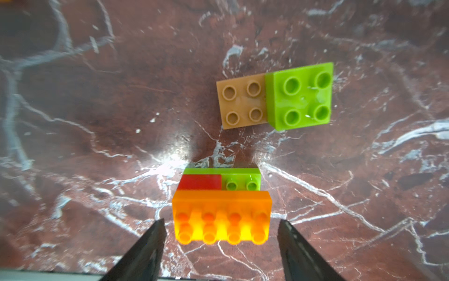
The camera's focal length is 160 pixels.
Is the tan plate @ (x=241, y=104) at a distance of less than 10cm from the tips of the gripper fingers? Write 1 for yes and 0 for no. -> 1
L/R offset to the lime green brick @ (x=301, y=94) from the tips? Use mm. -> 44 to the right
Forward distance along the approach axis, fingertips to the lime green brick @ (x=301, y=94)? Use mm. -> 27
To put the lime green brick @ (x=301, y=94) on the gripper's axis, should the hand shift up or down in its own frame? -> up
